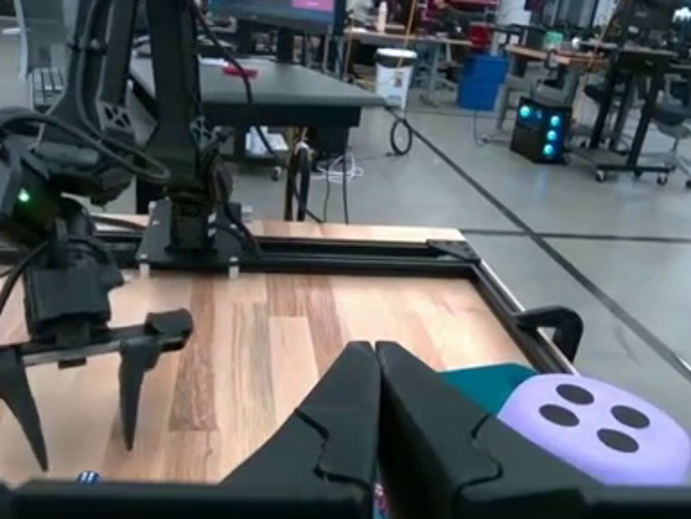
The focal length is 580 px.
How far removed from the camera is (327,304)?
0.680 metres

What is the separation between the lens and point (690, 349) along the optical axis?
2395 mm

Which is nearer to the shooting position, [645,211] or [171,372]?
[171,372]

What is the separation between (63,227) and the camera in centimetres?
43.5

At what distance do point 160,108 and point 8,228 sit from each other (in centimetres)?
25.7

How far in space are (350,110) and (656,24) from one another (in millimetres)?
3913

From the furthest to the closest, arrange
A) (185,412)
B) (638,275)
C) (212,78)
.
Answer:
(638,275)
(212,78)
(185,412)

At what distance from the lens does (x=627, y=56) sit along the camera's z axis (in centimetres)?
422.6

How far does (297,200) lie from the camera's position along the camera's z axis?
1753mm

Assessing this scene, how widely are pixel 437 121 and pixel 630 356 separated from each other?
3777 mm

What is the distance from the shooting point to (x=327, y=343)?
60.4 cm

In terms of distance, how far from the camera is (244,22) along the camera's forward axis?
1230 millimetres

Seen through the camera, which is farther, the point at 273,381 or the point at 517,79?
the point at 517,79

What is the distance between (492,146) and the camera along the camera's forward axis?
5.198 metres

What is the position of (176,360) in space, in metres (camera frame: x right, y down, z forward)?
(-0.161, 0.096, 0.547)

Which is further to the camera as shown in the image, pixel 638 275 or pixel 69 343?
pixel 638 275

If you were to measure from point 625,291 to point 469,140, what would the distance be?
2719 mm

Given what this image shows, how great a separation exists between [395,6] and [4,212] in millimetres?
4991

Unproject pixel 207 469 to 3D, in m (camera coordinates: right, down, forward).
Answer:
(-0.104, 0.157, 0.430)

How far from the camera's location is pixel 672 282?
2968 mm

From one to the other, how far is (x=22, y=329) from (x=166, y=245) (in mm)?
209

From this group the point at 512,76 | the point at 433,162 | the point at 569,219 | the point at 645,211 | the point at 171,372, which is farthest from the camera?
the point at 512,76

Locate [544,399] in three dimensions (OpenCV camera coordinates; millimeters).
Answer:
(97, 69, 289)
